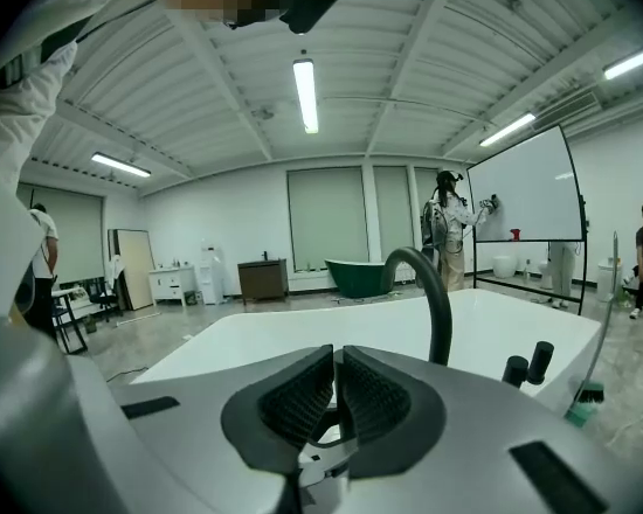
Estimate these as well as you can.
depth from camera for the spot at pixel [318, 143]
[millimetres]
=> 3314
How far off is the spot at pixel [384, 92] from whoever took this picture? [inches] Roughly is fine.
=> 77
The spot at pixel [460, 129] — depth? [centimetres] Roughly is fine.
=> 238
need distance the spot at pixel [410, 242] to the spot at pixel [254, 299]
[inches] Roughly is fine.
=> 142
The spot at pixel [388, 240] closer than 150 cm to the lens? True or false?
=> False
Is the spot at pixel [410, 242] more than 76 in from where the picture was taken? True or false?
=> True
